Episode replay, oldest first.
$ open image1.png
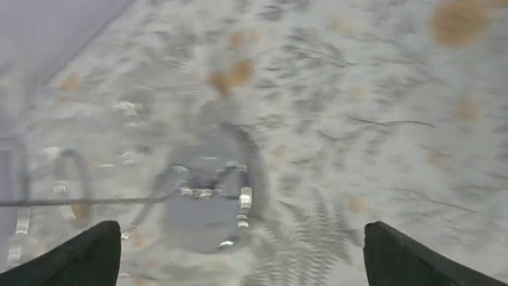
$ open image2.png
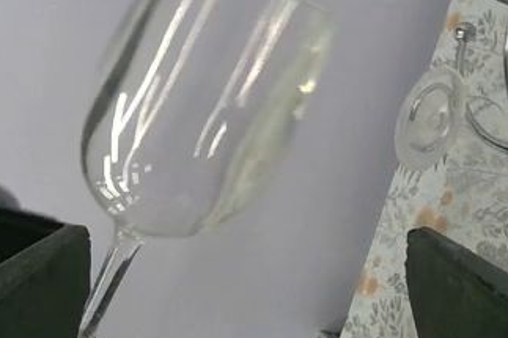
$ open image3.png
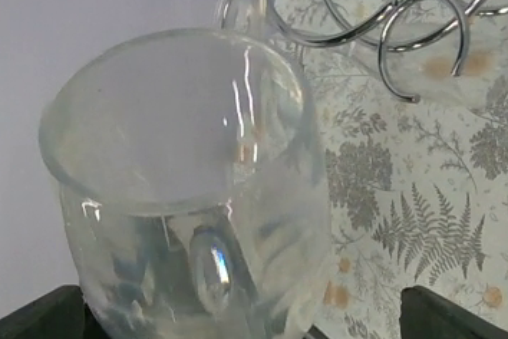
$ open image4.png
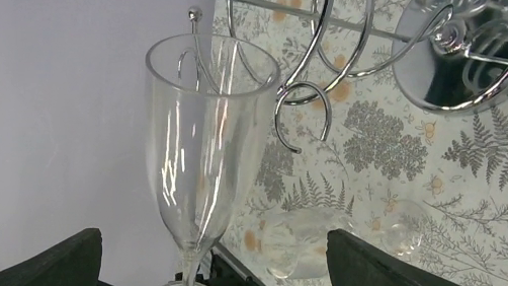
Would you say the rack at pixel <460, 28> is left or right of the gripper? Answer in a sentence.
To grasp the rack at pixel <460, 28>, the jaws have to slide right.
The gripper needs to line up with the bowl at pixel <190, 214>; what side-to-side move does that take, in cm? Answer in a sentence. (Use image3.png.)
The off-center distance of the bowl at pixel <190, 214> from the gripper centerline is 1.0 cm left.
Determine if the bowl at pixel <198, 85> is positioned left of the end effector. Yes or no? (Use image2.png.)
Yes.
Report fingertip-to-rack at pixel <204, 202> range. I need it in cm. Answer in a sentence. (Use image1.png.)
From the fingertips, the distance to the rack at pixel <204, 202> comes to 36.2 cm.
